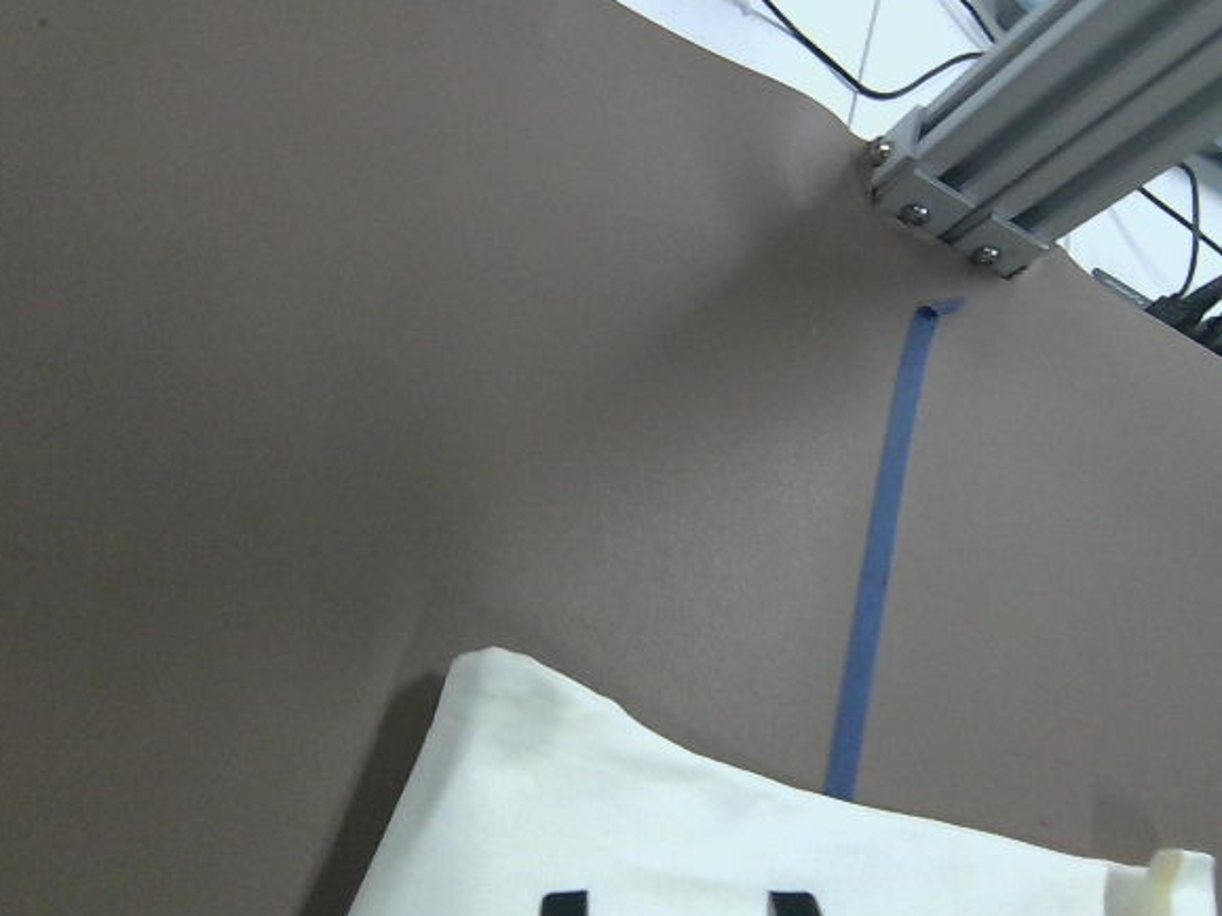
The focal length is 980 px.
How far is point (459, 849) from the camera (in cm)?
22.4
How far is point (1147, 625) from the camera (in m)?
0.34
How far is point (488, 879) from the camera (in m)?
0.22
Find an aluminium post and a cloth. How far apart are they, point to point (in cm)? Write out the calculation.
Aluminium post: pixel (1073, 77), depth ≈ 29.3 cm
Cloth: pixel (676, 838), depth ≈ 24.5 cm
Offset in the image plane ≈ 24.1 cm
Depth offset = 29.3 − 24.5 = 4.8 cm
Total distance = √(offset in the image plane² + depth offset²) = √(24.1² + 4.8²) = 24.6 cm
